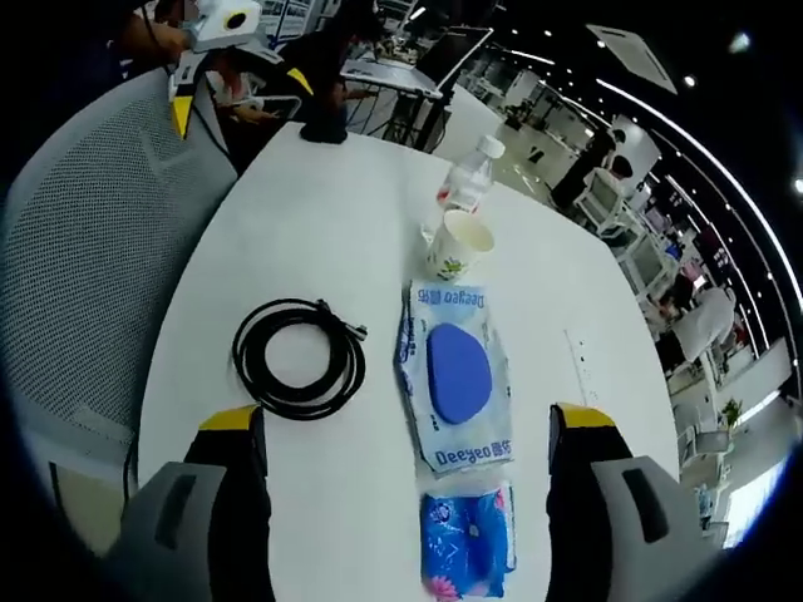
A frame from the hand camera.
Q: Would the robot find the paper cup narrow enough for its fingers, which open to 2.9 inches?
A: yes
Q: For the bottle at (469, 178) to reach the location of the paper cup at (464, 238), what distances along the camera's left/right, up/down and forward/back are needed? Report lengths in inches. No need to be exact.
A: 1 to the left, 3 down and 0 back
